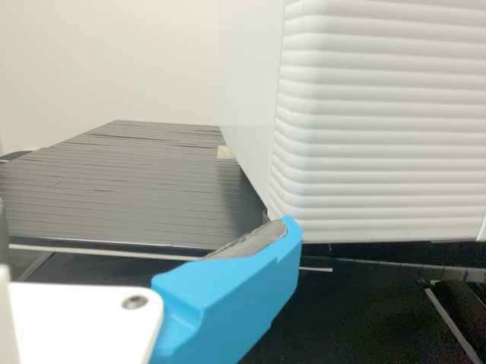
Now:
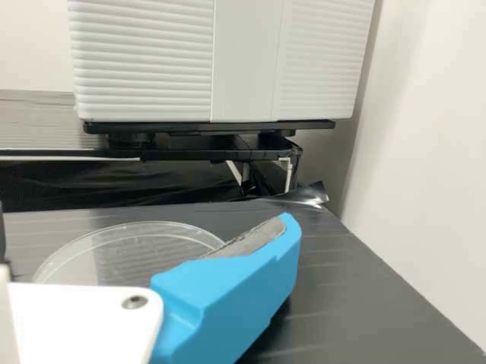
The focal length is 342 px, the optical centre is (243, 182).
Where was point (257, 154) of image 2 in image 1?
out of view
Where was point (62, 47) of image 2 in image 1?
[188, 83]
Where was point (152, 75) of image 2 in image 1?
[403, 176]
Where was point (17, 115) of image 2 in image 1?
[155, 172]
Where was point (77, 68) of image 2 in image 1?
[295, 169]
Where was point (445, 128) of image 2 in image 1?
out of view
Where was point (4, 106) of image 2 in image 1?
[138, 154]
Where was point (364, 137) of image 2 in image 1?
out of view
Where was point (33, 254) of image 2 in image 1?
out of view
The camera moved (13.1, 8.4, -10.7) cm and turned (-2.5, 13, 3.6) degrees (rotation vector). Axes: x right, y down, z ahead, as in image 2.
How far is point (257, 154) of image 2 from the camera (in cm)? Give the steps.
In image 1: out of view, so can't triangulate
Depth ≈ 42.8 cm
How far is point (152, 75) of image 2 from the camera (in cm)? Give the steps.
In image 1: (403, 176)
Lens distortion: small
With the camera's turn undone = (403, 176) rotated by (2.5, -13, -3.6) degrees = (315, 155)
Disparity in x = 315 - 152 = 163 px
Pixels from centre = 315 - 243 = 72 px
Depth = (focal length × move right - pixels from centre × move ahead) / disparity = (342 × 13.1 - 72 × (-10.7)) / 163 = (4480.2 - (-770.4)) / 163 = 5250.6 / 163 = 32.2 cm
